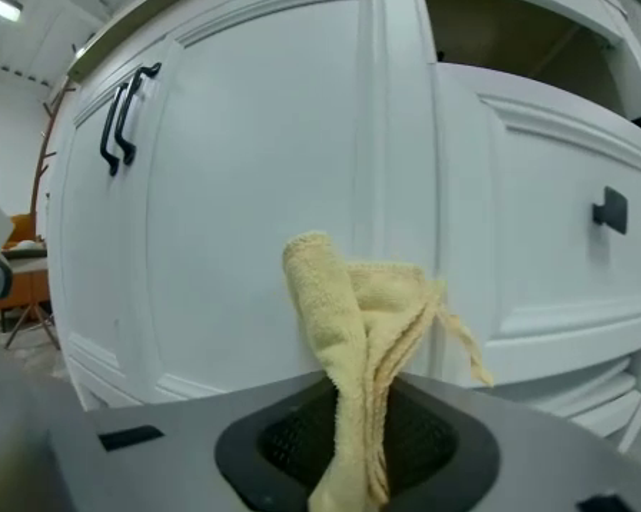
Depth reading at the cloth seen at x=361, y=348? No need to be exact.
3 in.
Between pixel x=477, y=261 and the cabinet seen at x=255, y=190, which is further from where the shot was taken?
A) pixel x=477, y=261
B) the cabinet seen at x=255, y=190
B) the cabinet seen at x=255, y=190
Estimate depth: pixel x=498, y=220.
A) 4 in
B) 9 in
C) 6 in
A) 4 in
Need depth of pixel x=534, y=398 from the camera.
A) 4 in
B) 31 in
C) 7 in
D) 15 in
A) 4 in
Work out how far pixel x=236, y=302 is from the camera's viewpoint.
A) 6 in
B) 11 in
A) 6 in
